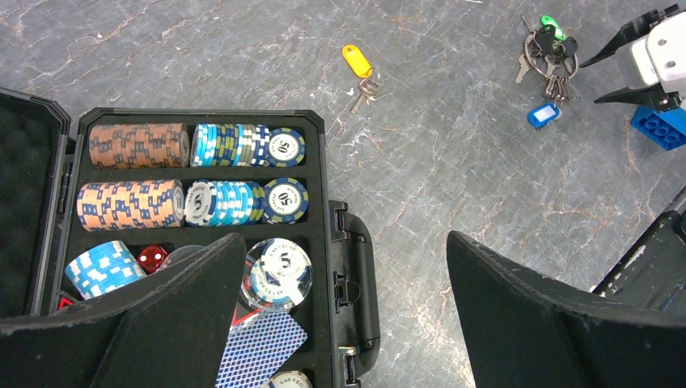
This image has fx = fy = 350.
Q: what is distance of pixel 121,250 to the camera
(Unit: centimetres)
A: 25.5 centimetres, roughly.
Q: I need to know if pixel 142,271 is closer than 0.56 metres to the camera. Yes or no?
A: yes
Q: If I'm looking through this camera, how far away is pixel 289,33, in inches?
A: Estimated at 16.4 inches.
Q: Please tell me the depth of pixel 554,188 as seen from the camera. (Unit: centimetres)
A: Maybe 42.4 centimetres.
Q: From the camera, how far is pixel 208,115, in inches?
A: The depth is 12.3 inches.
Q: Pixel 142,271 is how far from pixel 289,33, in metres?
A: About 0.306 metres.
